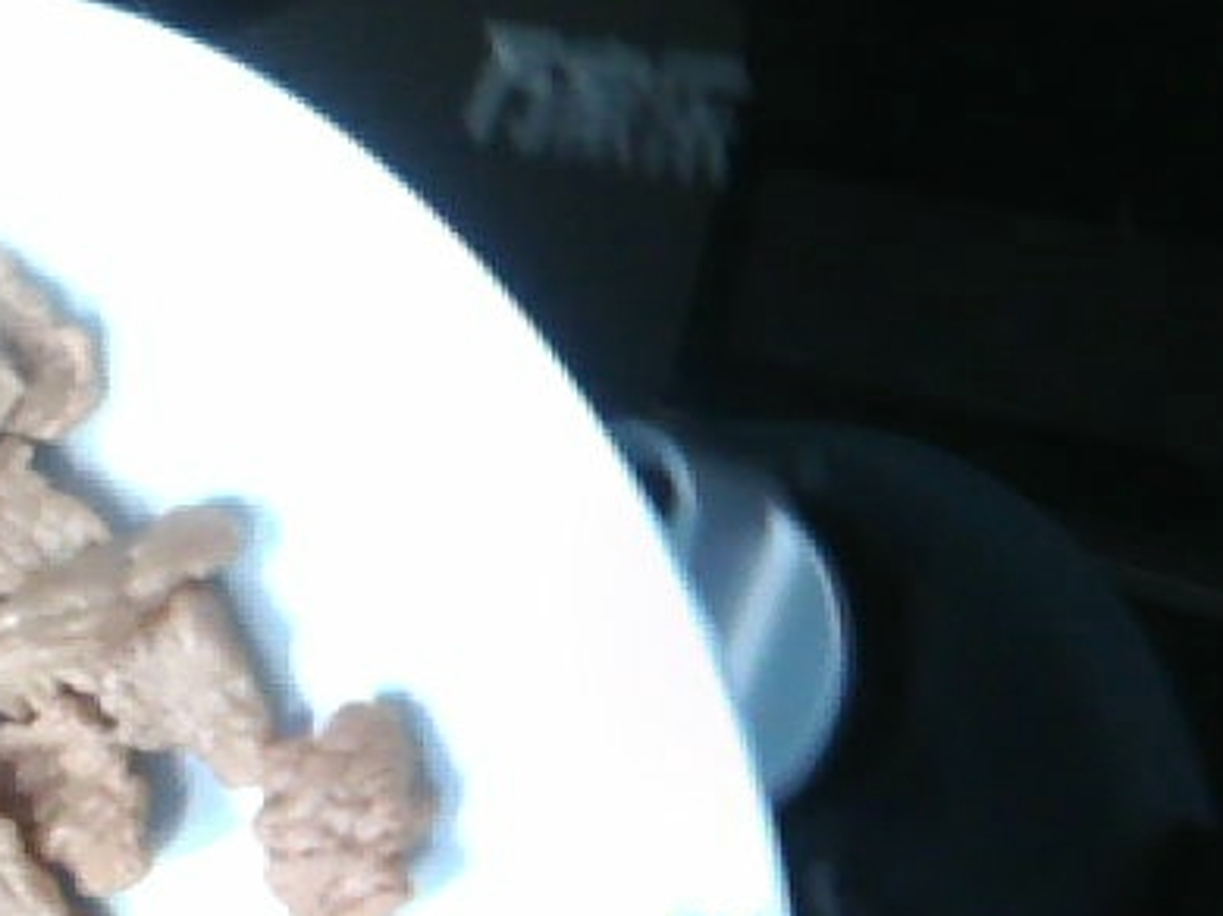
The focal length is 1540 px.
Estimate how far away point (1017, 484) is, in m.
0.189
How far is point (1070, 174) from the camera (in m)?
0.189
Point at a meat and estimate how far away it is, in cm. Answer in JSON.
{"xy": [349, 804], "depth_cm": 15.3}
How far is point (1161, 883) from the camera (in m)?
0.177
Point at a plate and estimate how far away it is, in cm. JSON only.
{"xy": [321, 365], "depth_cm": 14.7}
